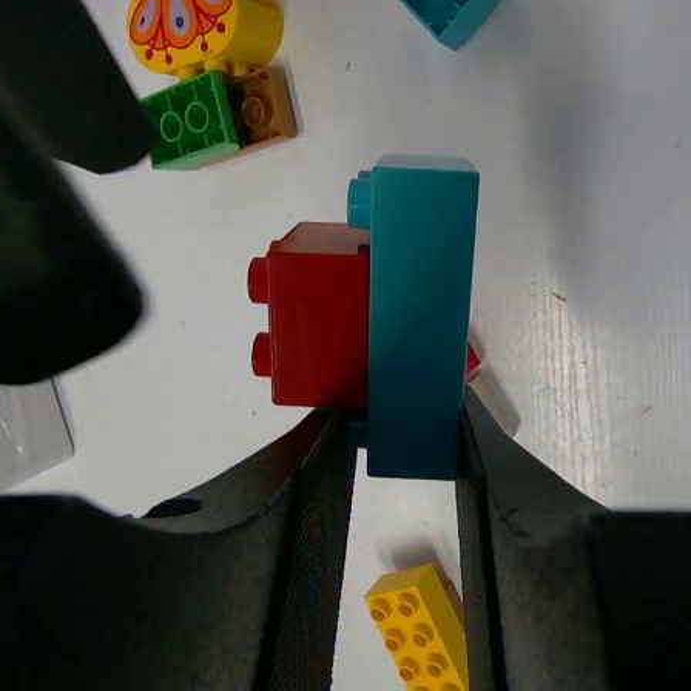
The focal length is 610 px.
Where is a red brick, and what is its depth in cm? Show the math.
Location: (309, 318)
Opposite edges: (269, 315), (367, 315)
Apparent size = 367 - 269 = 98 px
Actual size ≈ 1.9 cm
Distance = focal length * actual size / apparent size = 610 * 1.9 / 98 = 11.8 cm
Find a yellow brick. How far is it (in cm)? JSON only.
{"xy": [417, 622], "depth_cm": 28.0}
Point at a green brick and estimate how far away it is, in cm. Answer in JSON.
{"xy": [193, 117], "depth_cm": 26.9}
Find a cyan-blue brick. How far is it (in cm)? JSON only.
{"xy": [424, 321], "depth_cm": 11.5}
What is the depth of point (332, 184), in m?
0.28
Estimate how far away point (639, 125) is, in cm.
22.5
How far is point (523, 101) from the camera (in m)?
0.24
